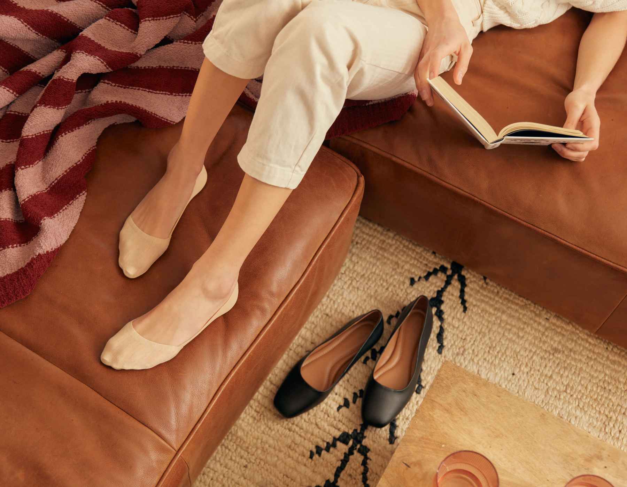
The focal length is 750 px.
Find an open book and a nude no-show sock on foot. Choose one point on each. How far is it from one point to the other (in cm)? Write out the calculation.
Open book: pixel (508, 131), depth: about 112.8 cm
Nude no-show sock on foot: pixel (148, 349), depth: about 105.1 cm
Offset across the image: about 61.4 cm
Depth offset = 112.8 - 105.1 = 7.7 cm
Distance = sqrt(offset across the image^2 + depth offset^2) = sqrt(61.4^2 + 7.7^2) = 61.9 cm
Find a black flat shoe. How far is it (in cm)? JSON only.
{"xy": [399, 365], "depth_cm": 133.7}
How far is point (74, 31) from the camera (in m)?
1.299
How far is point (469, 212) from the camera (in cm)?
122.8
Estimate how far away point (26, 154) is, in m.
1.171
